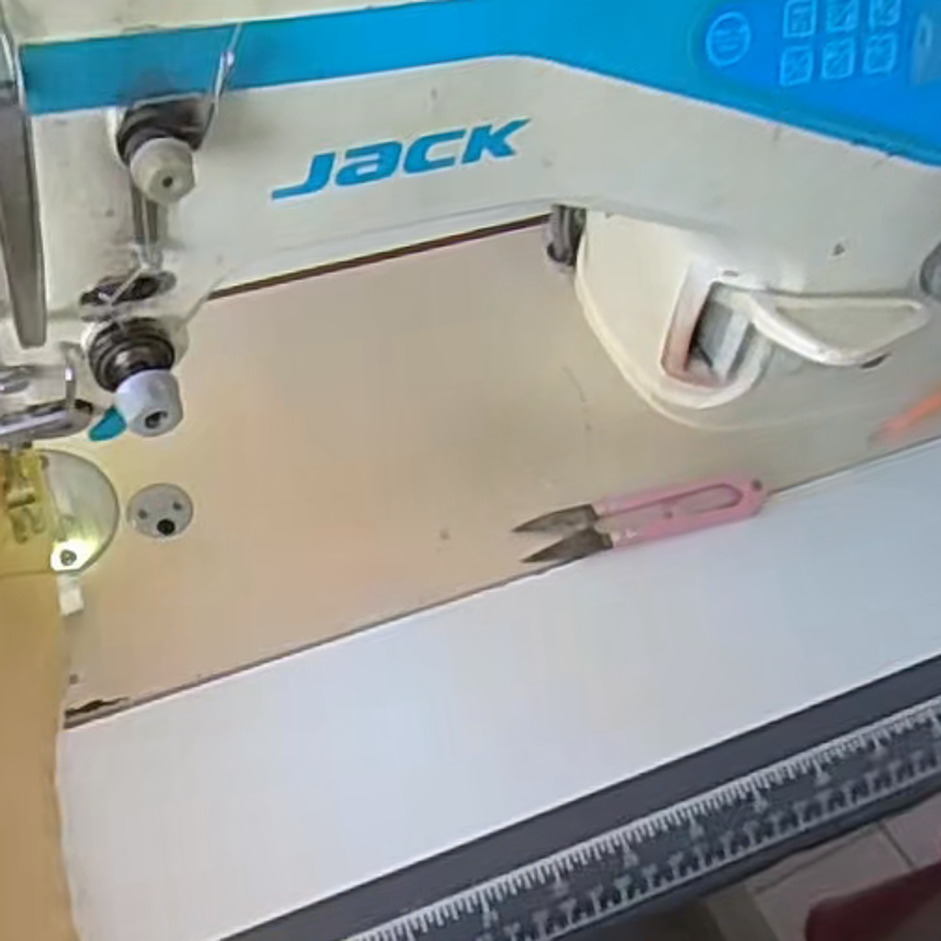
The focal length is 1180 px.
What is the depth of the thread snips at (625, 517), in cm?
46.2
